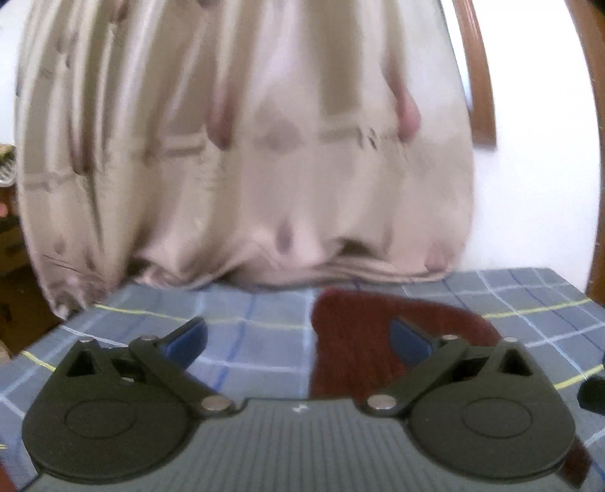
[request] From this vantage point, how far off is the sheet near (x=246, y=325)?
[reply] 18.0 in
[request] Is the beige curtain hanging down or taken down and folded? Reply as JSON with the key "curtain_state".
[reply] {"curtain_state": "hanging down"}
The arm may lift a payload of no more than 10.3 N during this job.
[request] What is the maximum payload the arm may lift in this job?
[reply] The arm may lift at most 10.3 N.
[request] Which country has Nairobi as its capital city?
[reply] Nairobi is the capital city of Kenya.
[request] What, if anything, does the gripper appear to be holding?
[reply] The gripper does not appear to be holding anything.
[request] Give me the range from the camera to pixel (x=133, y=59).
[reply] 15.8 in
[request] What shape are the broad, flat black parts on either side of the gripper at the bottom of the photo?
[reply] Round, like discs
